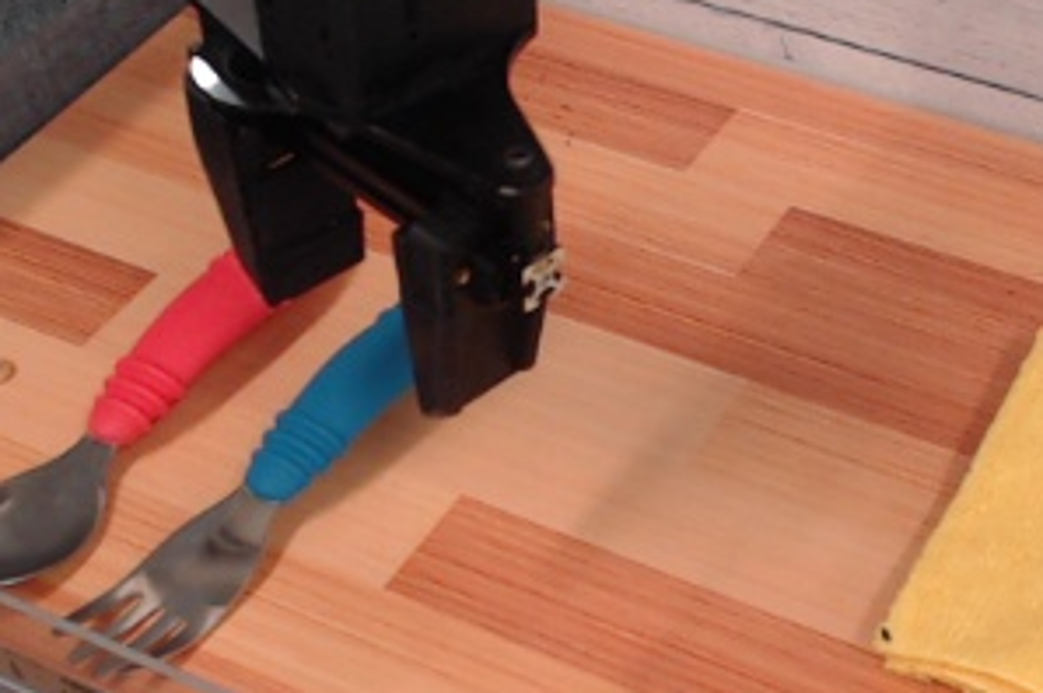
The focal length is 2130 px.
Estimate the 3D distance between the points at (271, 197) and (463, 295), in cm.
6.7
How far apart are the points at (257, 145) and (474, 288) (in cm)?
6.5
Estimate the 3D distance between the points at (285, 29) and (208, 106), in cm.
3.8
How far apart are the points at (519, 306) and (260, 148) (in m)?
0.062
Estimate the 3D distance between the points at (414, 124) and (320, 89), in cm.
2.1
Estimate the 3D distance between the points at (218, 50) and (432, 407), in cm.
8.3
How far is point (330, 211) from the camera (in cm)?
45.1
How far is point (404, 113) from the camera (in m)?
0.386
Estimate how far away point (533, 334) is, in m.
0.424
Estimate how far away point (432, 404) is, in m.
0.421
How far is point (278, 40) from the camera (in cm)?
39.2
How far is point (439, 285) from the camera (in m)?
0.391
